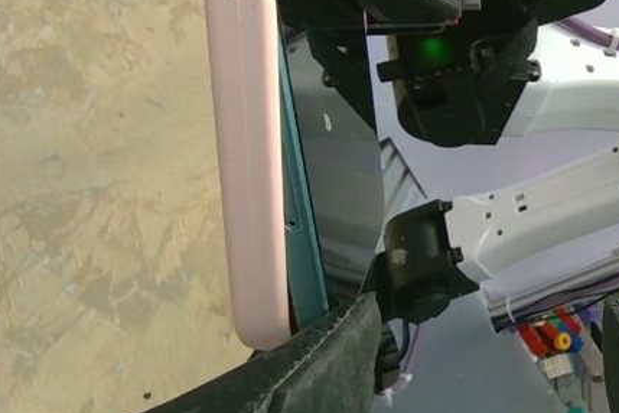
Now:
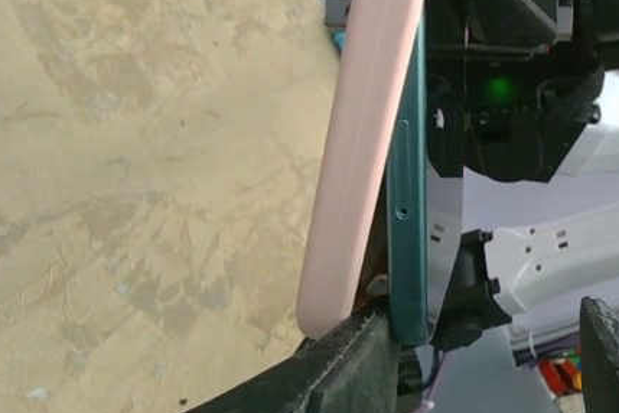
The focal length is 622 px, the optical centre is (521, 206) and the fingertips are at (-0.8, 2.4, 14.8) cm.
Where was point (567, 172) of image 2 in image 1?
[514, 133]
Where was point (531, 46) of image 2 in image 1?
[438, 21]
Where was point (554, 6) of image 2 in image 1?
out of view
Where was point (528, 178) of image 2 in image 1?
[473, 142]
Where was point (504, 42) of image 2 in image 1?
[407, 20]
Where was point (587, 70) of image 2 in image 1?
[519, 25]
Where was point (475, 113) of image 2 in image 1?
[408, 79]
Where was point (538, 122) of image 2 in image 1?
[474, 83]
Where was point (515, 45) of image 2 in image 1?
[421, 22]
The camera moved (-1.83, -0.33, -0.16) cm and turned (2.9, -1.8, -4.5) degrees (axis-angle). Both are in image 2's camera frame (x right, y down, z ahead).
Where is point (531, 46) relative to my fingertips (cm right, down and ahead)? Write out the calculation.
Match in image 1: (438, 21)
Lens distortion: small
Without the rotation = (438, 21) rotated by (-2.9, 1.8, 4.5) degrees = (472, 50)
Disparity in x = 472 − 531 = -59 px
Pixels from centre = 472 − 521 = -49 px
Depth = (focal length × move right − pixels from centre × move ahead) ÷ disparity = (622 × (-1.83) − (-49) × (-0.16)) ÷ (-59) = (-1138.26 − 7.84) ÷ (-59) = -1146.1 ÷ (-59) = 19.4 cm
Right of the camera = (x − centre x) × depth ÷ focal length = (531 − 521) × 19.4 ÷ 622 = 0.3 cm
Down from the camera = (y − centre y) × depth ÷ focal length = (46 − 206) × 19.4 ÷ 622 = -5.0 cm
Offset = (right, down, depth) − fingertips = (0.3, -5.0, 19.4) − (-0.8, 2.4, 14.8) = (1.1, -7.4, 4.6) cm
Between the fingers? no
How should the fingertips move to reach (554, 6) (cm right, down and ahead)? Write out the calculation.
Match in image 1: out of view, so can't triangulate
Depth ≈ 18.7 cm
Right of the camera = (x − centre x) × depth ÷ focal length = (554 − 521) × 18.7 ÷ 622 = 1.0 cm
Down from the camera = (y − centre y) × depth ÷ focal length = (6 − 206) × 18.7 ÷ 622 = -6.0 cm
Offset = (right, down, depth) − fingertips = (1.0, -6.0, 18.7) − (-0.8, 2.4, 14.8) = (1.8, -8.4, 3.9) cm
Between the fingers? no
